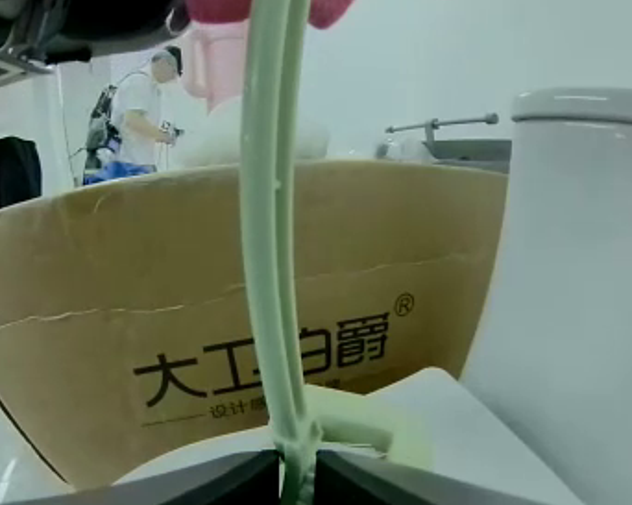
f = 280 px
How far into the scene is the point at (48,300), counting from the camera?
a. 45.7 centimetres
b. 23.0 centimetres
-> b.
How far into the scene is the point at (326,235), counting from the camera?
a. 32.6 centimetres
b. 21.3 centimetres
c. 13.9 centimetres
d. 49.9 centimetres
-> a.
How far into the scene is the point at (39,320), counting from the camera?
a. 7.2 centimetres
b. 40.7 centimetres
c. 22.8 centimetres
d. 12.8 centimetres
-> c.
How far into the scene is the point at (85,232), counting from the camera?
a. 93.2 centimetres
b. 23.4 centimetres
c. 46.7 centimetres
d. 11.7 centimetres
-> b.
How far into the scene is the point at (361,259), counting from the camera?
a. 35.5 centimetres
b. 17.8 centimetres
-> a.
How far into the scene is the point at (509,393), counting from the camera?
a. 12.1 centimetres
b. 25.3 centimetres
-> b.
